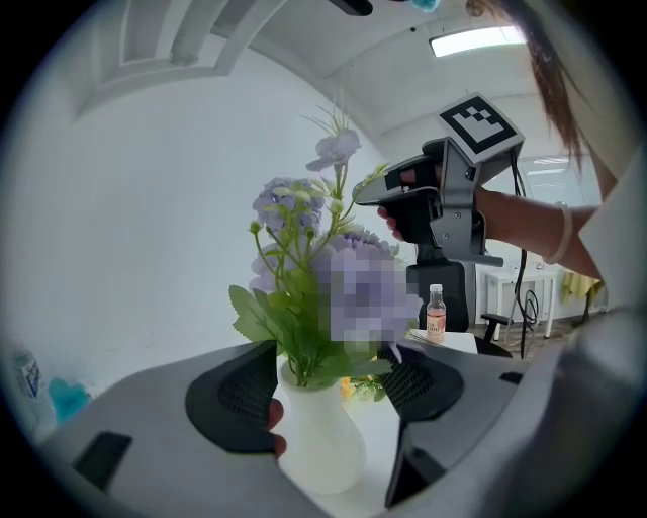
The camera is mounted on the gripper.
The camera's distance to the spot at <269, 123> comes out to 55.2 centimeters.
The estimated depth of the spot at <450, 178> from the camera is 9.6 centimeters.
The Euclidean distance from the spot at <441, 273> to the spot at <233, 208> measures 125.6 centimeters.
